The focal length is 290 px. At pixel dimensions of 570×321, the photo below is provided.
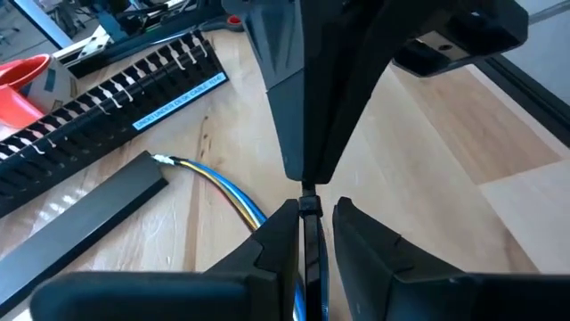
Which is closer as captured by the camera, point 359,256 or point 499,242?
point 359,256

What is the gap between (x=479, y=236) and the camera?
14.8 centimetres

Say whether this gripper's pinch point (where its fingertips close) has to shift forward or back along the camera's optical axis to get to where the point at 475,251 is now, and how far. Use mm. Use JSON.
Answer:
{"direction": "forward", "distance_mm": 35}

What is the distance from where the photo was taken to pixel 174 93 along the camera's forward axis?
0.976ft

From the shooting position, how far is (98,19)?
16.27 inches

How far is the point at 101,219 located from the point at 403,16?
0.827 ft

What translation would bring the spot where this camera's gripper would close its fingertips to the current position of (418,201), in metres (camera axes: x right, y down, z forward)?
(0.067, 0.003, 0.060)

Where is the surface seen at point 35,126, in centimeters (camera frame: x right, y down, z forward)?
(-26.2, -3.8, 29.6)

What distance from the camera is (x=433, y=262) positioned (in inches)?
2.42

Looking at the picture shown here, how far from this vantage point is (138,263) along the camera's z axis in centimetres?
20.6

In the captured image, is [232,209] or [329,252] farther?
[232,209]

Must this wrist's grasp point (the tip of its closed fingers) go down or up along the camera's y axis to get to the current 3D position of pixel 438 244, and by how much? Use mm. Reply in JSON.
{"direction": "down", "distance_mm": 24}

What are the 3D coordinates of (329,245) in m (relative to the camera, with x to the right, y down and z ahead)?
(0.025, 0.049, 0.171)

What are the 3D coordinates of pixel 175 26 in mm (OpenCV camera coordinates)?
(-170, -207, 435)

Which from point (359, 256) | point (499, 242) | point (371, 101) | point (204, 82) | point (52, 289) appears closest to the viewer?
point (52, 289)

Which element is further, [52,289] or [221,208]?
[221,208]

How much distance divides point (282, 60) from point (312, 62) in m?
0.014

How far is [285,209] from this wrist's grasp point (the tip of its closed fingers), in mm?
19

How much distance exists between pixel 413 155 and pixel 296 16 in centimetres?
13.3

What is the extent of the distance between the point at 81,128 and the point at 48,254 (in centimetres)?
11.7

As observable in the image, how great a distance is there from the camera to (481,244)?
14.5cm

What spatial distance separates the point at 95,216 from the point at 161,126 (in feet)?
0.362

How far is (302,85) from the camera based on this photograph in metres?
0.092

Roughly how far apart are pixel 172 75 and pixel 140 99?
4.0 cm

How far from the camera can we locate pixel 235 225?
0.199m

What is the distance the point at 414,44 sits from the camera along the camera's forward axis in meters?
0.159

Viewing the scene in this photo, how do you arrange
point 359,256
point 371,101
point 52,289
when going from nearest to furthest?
point 52,289 < point 359,256 < point 371,101
